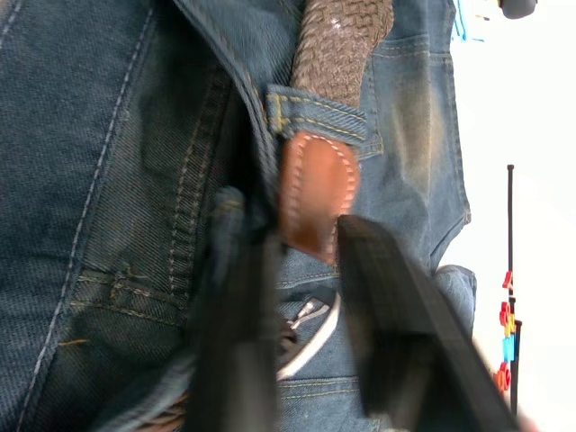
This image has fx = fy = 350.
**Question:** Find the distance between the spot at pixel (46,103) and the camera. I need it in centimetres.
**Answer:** around 11.0 cm

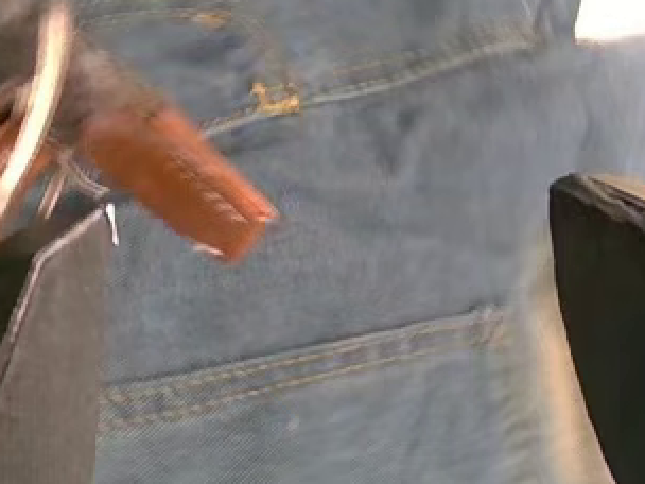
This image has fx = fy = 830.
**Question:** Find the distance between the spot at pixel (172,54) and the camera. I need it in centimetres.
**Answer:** around 23.3 cm

